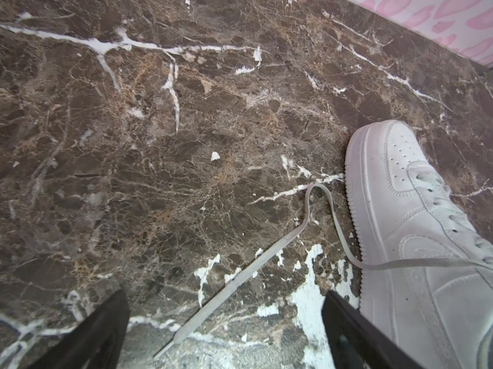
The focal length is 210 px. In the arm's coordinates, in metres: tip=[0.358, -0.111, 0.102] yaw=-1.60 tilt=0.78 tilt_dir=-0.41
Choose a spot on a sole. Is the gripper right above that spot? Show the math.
Sole: pixel (364, 204)
Spot straight below the gripper: (183, 274)
Error right in the image ≈ 0.201 m
Error up in the image ≈ 0.063 m
Image right, in the arm's axes = (cos(yaw), sin(yaw)) = (cos(-1.60), sin(-1.60)) = (-0.029, -1.000)
Image up, in the arm's axes = (-sin(yaw), cos(yaw)) = (1.000, -0.029)
Move = error right · image right + error up · image up = 0.201 · (-0.029, -1.000) + 0.063 · (1.000, -0.029) = (0.057, -0.203) m
New position = tip + move = (0.358, -0.111) + (0.057, -0.203) = (0.415, -0.314) m
Distance to move = √(0.057² + (-0.203)²) = 0.211 m
Lined up (within 0.02 m)? 0.211 ≥ 0.02, so no
